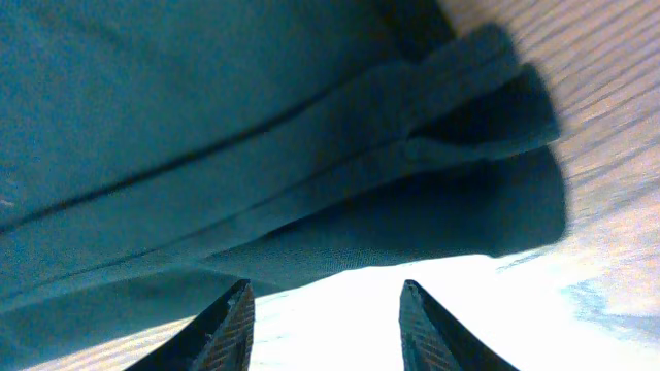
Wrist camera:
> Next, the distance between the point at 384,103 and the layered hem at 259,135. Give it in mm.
61 mm
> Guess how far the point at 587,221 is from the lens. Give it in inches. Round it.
5 in
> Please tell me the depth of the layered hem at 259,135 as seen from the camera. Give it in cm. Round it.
16 cm
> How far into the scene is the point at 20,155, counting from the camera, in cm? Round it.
21 cm
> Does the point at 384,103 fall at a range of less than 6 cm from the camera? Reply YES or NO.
NO
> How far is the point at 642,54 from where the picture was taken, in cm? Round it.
12 cm
